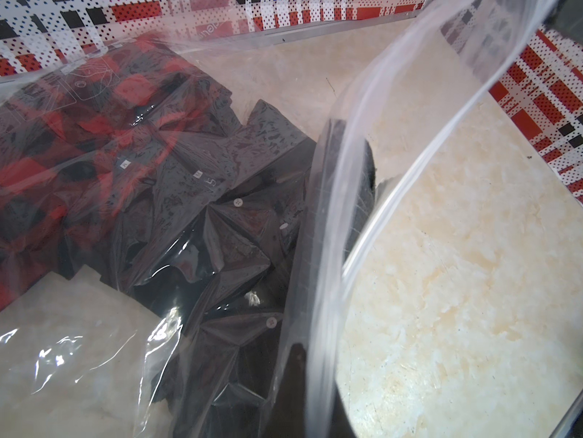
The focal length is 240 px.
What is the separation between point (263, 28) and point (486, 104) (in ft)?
1.626

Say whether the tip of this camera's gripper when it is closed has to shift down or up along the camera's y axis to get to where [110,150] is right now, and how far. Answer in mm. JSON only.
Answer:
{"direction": "up", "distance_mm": 128}

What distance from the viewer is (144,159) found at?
314 millimetres

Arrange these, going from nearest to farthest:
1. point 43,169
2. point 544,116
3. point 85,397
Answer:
1. point 85,397
2. point 43,169
3. point 544,116

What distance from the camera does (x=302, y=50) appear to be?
1.533ft

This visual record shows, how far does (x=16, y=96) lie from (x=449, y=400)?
0.644 meters

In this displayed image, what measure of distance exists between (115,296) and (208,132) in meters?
0.217

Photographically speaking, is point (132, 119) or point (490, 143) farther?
point (490, 143)

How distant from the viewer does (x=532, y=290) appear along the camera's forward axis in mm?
371

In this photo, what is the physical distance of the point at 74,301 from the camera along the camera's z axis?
279mm

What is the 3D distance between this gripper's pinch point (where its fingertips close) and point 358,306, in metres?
0.251

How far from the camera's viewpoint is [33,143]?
0.996 feet

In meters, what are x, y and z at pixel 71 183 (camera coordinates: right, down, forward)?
(-0.253, -0.039, 0.297)

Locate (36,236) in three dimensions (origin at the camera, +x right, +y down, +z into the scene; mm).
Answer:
(-273, 17, 279)

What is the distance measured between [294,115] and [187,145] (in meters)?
0.180

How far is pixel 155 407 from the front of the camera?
0.259m

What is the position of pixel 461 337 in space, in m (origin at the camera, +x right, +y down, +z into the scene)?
(0.238, 0.154, 0.330)

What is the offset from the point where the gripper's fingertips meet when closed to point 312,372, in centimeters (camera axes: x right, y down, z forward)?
(0.1, -0.4, -1.8)

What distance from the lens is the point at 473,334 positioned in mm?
333

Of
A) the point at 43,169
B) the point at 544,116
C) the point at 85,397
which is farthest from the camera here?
the point at 544,116

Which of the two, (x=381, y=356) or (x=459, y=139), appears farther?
(x=459, y=139)

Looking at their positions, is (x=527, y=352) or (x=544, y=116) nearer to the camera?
(x=527, y=352)

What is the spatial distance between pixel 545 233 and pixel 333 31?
1.809ft

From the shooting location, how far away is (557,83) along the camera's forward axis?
0.472 meters

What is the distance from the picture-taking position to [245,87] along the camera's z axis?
41.5cm

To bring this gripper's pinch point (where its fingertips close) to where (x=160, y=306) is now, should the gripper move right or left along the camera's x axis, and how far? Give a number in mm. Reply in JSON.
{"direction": "left", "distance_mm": 151}

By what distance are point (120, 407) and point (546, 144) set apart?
0.865 meters
